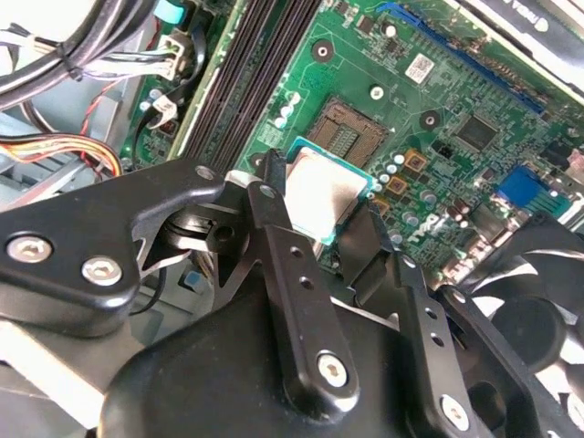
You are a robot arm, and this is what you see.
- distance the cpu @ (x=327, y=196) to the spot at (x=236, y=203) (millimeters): 50
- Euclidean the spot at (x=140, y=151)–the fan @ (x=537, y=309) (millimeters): 234
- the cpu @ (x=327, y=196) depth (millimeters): 149
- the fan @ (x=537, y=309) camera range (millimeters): 163
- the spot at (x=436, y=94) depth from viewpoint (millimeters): 206
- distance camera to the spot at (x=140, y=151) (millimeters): 229
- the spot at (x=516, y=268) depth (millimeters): 197
